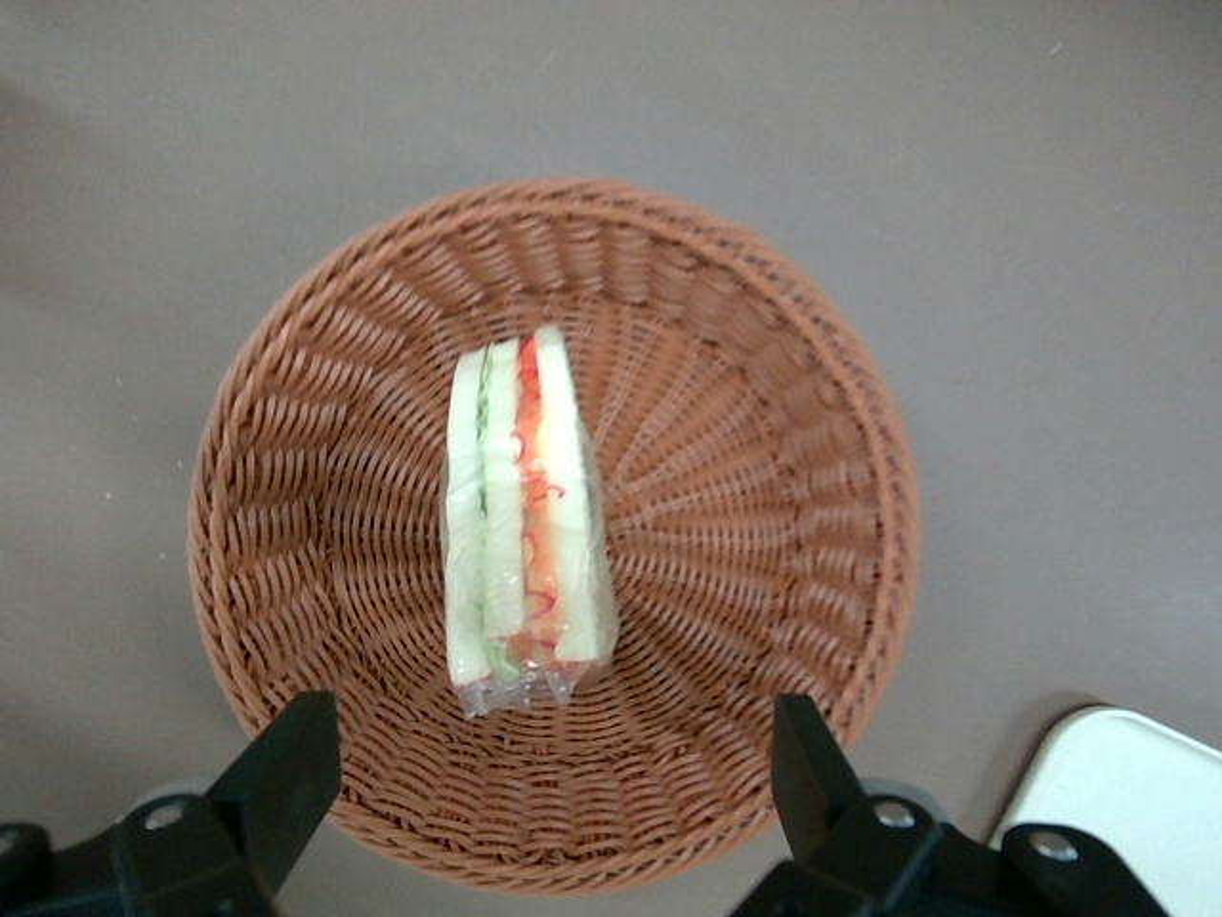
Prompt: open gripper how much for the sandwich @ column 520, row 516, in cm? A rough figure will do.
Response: Somewhere near 5 cm.

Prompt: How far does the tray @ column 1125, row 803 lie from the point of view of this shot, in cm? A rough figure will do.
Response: About 37 cm.

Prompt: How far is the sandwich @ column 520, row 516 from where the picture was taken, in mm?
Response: That's 249 mm.

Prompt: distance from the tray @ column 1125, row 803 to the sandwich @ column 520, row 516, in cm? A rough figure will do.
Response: It's about 35 cm.

